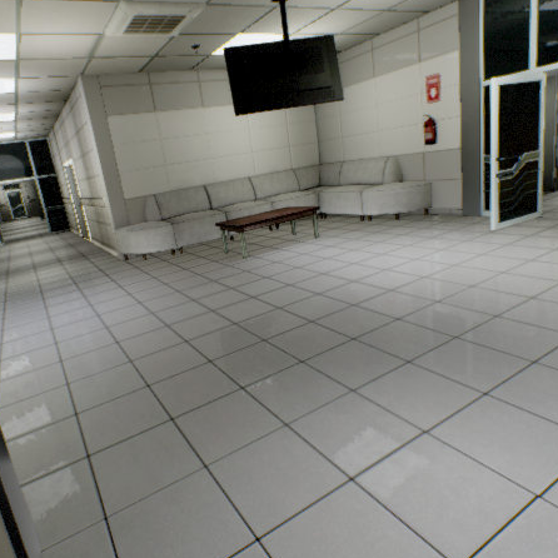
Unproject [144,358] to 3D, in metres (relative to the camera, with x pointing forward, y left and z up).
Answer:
(3.25, 1.13, -0.66)

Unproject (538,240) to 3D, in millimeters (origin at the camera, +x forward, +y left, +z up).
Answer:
(5173, -3057, 474)

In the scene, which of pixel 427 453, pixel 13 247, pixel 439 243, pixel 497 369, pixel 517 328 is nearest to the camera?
pixel 427 453

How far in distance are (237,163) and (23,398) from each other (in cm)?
658

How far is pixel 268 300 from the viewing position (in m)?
4.24

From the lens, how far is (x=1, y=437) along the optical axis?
4.70 feet

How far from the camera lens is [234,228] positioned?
6056 mm

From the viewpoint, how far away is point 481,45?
6202 millimetres

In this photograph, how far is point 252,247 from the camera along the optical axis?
6.94 m

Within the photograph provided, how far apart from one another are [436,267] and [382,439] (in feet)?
9.76

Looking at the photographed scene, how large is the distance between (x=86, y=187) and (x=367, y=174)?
6210 mm

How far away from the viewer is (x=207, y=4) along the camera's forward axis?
454cm

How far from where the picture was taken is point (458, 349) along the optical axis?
9.51ft

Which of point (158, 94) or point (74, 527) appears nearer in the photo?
point (74, 527)

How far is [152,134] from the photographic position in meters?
7.25

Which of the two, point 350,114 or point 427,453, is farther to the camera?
point 350,114

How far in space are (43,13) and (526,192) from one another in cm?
654

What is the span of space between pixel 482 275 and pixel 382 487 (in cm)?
300

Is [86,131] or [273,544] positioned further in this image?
[86,131]

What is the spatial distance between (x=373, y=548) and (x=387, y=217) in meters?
6.99

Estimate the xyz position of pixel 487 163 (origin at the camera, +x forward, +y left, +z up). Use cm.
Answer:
(666, -323, 184)

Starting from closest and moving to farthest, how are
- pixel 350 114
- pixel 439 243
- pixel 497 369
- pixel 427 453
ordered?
pixel 427 453 < pixel 497 369 < pixel 439 243 < pixel 350 114

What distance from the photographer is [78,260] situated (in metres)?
7.85
